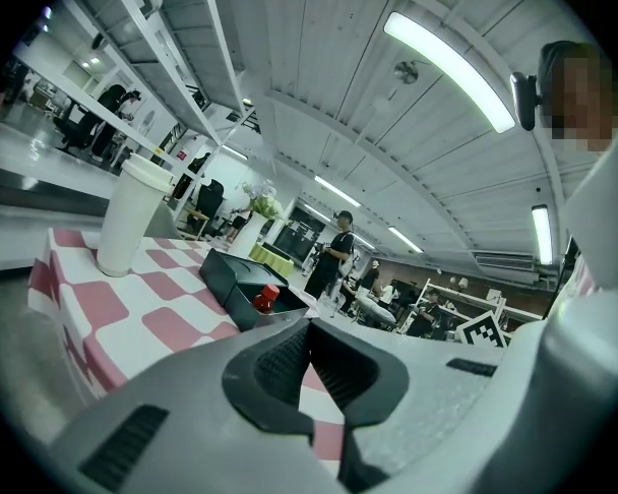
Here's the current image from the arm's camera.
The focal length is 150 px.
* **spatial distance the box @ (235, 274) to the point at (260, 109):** 3.20 m.
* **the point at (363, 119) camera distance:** 1.75 m.
